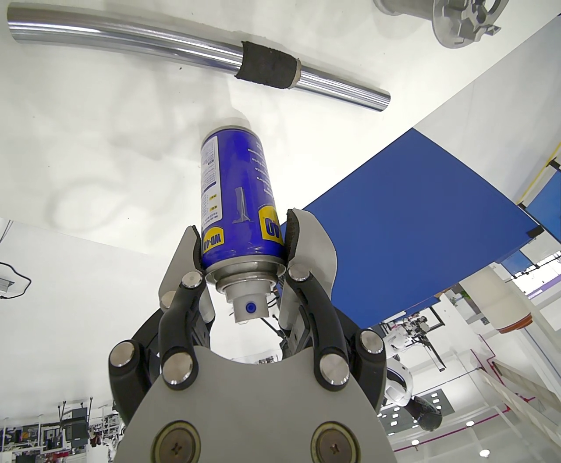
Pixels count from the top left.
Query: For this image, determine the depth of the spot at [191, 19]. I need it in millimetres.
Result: 99 mm.
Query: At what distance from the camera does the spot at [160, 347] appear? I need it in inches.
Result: 2.5 in.
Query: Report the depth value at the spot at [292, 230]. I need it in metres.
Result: 0.112 m.
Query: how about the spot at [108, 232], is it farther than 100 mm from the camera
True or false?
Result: True.
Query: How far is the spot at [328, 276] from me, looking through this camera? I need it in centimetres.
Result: 9.6 cm.
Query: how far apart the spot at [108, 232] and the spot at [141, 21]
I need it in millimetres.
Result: 164 mm.
